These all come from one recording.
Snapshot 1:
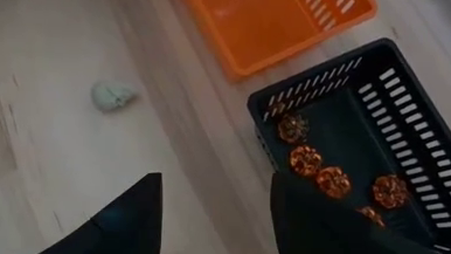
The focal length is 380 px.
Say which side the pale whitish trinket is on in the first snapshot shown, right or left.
left
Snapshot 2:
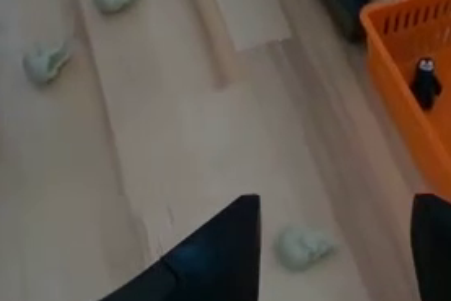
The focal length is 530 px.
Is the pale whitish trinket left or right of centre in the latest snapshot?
right
